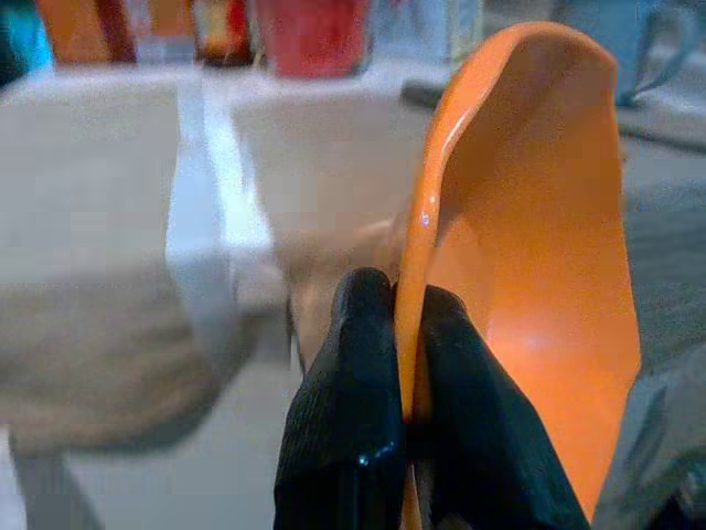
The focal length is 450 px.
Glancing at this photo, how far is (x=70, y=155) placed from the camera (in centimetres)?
28.6

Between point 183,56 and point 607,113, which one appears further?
point 183,56

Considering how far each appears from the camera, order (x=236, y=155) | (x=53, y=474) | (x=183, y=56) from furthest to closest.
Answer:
(x=183, y=56)
(x=236, y=155)
(x=53, y=474)

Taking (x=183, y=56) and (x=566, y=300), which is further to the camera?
(x=183, y=56)

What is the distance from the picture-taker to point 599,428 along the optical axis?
0.614 ft

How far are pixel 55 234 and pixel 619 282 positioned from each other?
25.3cm

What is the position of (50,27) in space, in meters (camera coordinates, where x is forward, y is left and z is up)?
(0.470, 0.326, 0.257)

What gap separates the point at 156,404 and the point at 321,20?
0.354 metres

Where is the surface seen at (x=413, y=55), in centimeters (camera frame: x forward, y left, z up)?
(51.9, -6.5, 24.9)

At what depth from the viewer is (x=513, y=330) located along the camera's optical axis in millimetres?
194

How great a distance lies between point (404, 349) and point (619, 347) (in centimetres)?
16.8

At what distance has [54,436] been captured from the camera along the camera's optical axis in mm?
199

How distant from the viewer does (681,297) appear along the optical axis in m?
0.289

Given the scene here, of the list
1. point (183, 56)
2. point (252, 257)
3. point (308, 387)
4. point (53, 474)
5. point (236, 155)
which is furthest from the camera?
point (183, 56)

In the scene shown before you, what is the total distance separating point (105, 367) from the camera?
18.6cm

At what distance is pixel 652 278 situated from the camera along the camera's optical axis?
0.260 meters

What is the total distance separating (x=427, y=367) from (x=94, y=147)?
0.312 meters

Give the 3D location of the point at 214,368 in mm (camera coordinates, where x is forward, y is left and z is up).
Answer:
(210, 67, -46)

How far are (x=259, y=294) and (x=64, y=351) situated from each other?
7.9 cm

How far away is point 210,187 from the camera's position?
0.240 m

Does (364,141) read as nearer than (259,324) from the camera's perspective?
No

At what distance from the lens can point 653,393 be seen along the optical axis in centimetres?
37.4

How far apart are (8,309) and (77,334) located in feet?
0.079
